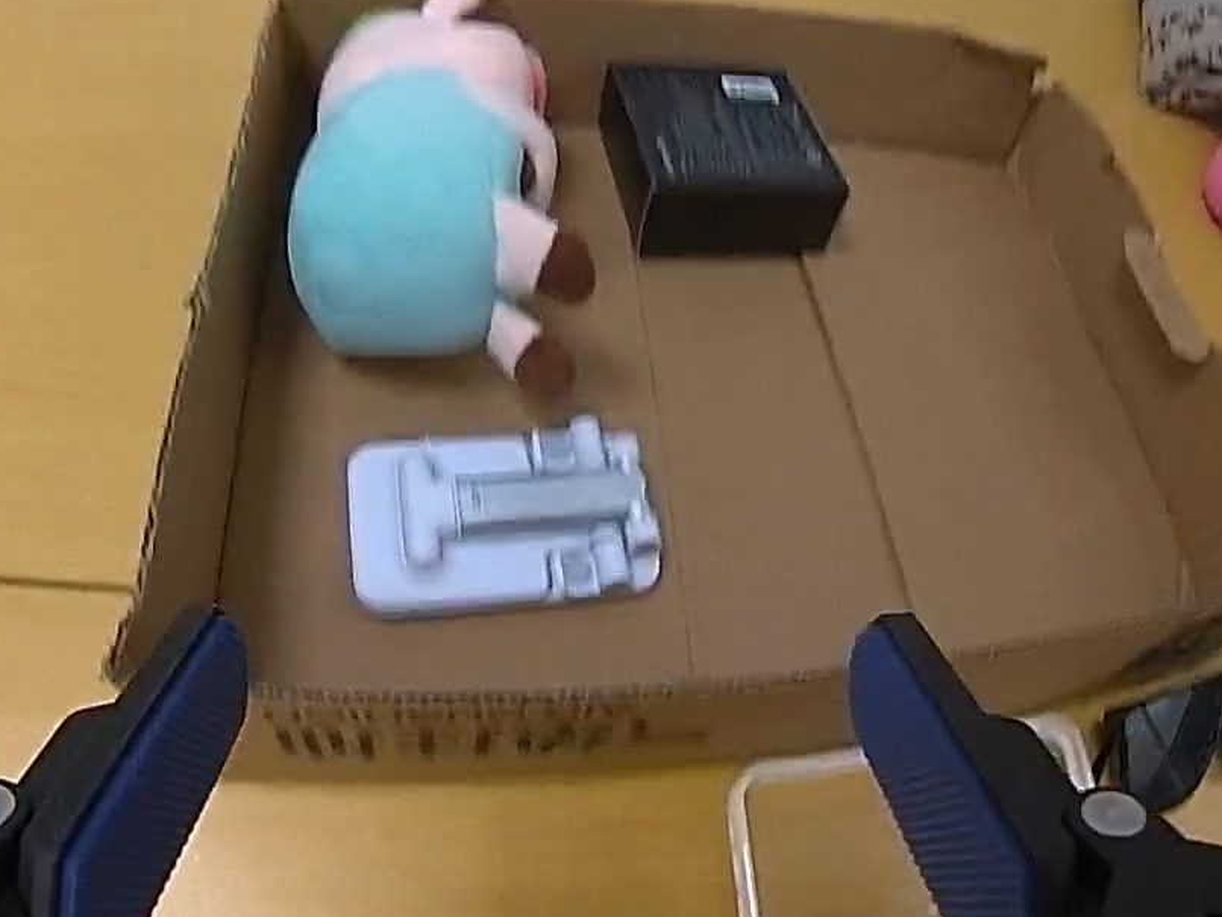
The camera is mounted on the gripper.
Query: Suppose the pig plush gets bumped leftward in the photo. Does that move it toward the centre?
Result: no
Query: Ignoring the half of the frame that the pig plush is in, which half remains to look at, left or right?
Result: right
